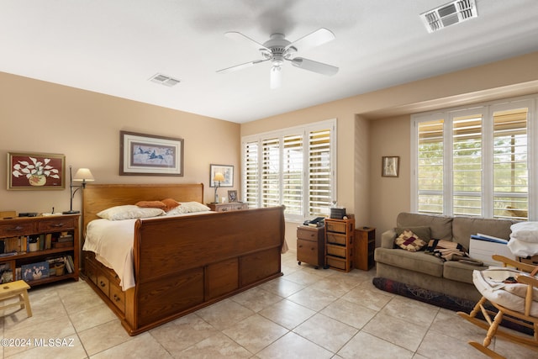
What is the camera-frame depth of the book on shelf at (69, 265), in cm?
352.4
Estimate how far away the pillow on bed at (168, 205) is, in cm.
439.5
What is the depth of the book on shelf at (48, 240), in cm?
340.0
